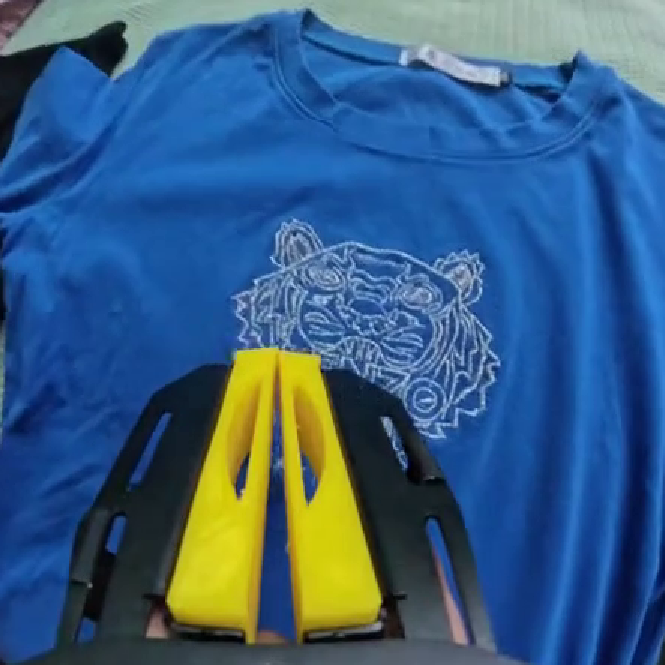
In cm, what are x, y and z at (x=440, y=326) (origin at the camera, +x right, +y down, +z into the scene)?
(4.9, -0.3, 18.9)

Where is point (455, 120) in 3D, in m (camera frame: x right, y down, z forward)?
(0.069, -0.116, 0.213)

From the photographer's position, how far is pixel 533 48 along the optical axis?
9.18 inches

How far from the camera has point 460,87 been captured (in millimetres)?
219

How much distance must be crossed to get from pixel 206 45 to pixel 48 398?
24.7cm

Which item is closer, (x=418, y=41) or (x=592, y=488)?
(x=592, y=488)

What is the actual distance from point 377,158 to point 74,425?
0.21 m

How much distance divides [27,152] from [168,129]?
0.331ft

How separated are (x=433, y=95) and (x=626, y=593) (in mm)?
272

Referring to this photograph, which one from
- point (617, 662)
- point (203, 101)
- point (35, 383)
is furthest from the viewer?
point (203, 101)

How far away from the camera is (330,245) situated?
202 millimetres

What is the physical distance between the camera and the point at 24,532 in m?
0.19

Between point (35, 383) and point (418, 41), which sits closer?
point (35, 383)

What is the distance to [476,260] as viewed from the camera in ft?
0.64

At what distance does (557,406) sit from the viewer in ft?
0.57

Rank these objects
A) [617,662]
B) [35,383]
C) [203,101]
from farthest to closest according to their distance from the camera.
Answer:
[203,101] > [35,383] > [617,662]

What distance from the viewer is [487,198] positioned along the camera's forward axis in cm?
20.1

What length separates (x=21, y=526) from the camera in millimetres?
186

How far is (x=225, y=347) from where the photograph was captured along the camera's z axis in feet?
0.64

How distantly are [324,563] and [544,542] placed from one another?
0.473 ft

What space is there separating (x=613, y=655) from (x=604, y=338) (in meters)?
0.15

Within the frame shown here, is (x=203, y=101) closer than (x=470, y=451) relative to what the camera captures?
No

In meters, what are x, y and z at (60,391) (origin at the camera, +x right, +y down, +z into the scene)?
(-0.145, 0.029, 0.194)
